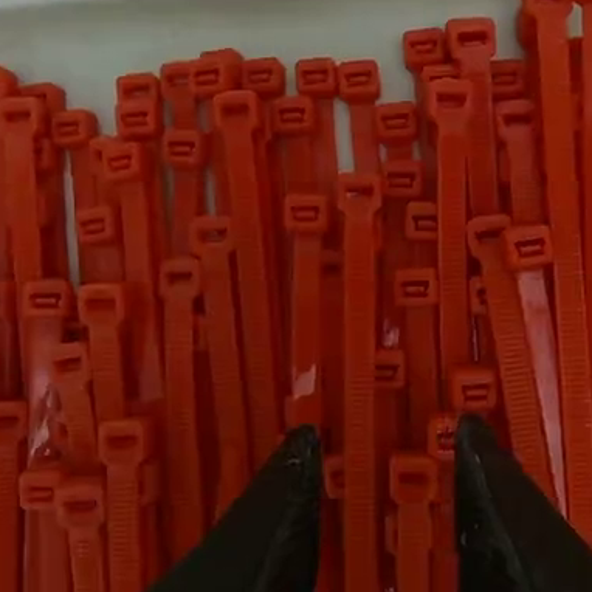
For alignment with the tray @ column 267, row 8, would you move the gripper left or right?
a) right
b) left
b) left
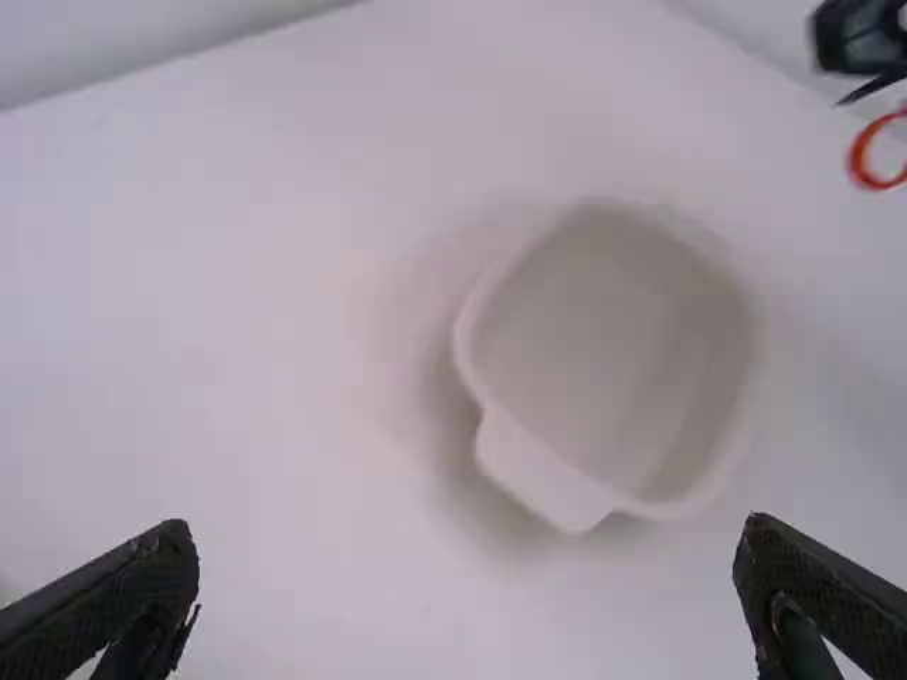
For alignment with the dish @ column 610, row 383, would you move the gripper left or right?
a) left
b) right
b) right
